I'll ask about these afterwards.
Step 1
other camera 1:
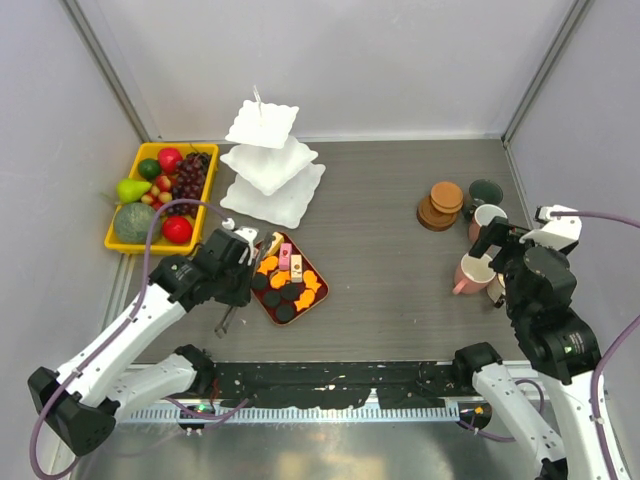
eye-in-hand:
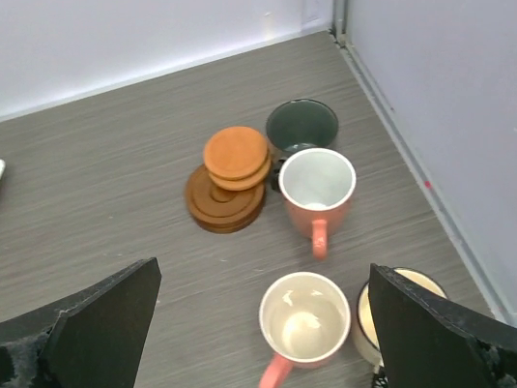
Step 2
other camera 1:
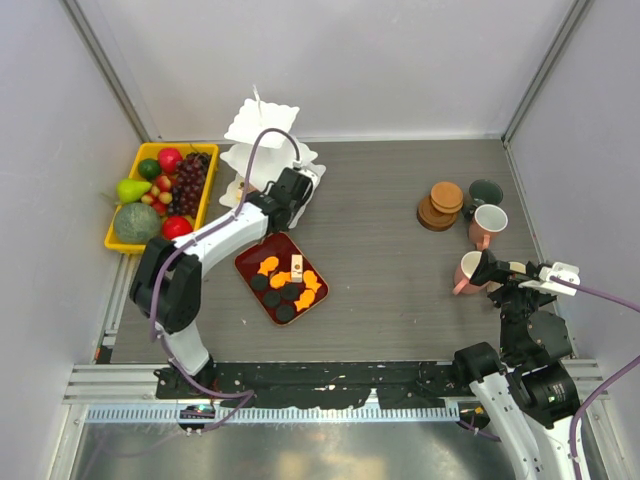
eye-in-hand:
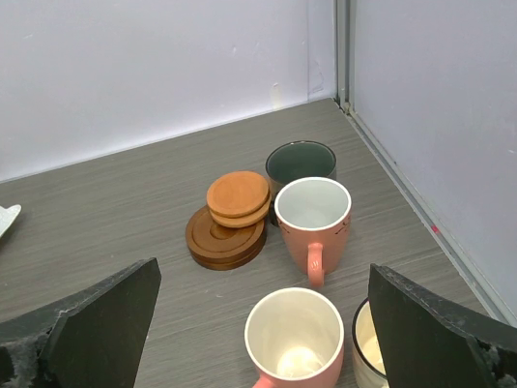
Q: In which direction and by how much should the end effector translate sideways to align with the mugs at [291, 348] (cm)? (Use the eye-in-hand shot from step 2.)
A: Approximately 2.6 centimetres to the right.
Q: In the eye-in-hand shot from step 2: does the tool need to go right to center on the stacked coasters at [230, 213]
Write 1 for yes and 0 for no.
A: 0
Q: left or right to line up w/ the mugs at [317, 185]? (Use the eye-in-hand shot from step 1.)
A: Easy: right.
